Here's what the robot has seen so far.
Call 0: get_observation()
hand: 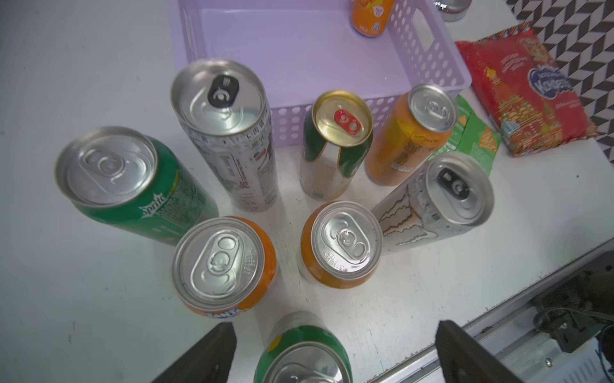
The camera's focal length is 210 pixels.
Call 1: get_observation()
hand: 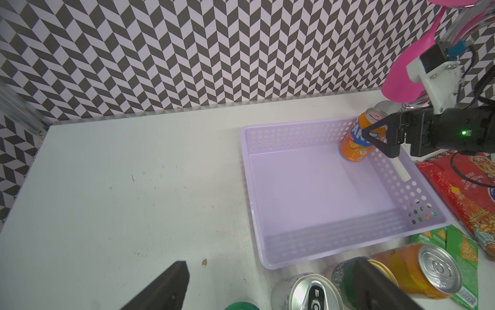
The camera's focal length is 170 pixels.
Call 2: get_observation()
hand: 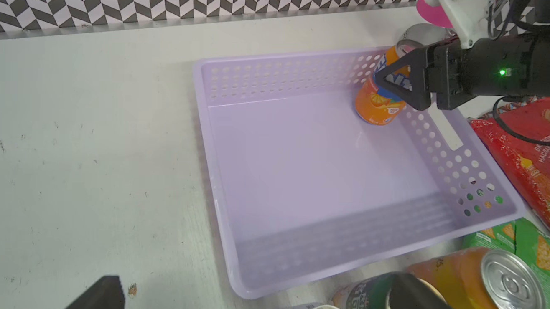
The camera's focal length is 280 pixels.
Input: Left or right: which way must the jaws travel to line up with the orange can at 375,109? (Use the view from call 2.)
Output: Right.
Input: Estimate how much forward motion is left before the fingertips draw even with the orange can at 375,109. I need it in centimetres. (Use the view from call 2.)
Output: 32.7 cm.
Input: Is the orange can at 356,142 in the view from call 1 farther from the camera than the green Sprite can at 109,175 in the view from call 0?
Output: Yes.
